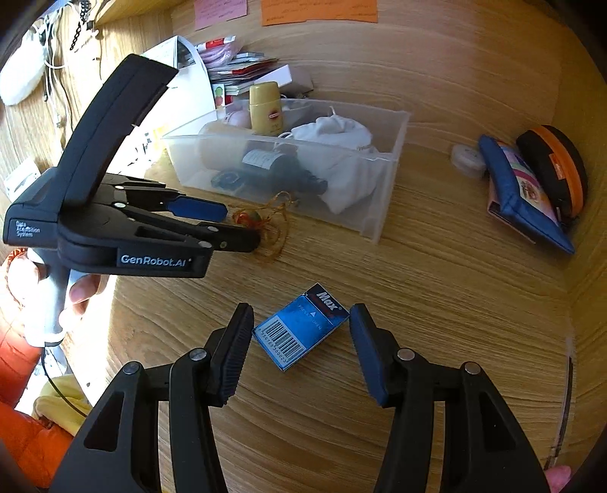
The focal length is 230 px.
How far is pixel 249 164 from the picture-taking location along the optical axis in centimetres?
19.4

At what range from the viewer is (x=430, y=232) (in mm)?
195

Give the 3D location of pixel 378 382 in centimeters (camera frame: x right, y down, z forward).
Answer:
(2.7, 4.4, 6.8)

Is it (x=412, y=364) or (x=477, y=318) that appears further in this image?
(x=477, y=318)

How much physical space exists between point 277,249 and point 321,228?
44mm

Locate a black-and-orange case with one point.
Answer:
[558, 167]

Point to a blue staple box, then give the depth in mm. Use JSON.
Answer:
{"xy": [302, 326], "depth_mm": 116}

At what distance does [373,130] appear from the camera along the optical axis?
255mm

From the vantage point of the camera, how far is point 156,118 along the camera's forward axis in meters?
0.35

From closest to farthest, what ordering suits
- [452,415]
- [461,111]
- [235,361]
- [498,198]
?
[452,415] → [235,361] → [498,198] → [461,111]

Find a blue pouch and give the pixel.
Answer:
(520, 190)

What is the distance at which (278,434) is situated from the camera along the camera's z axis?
98mm

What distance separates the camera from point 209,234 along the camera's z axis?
13.5 cm

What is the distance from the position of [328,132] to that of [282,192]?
73 mm

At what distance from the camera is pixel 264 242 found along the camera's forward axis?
0.20 metres

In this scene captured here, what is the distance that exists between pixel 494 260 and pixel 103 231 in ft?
0.94

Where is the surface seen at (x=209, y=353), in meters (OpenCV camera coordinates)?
(-0.034, 0.038, 0.077)

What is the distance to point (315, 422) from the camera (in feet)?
0.33

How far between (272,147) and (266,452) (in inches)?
8.01
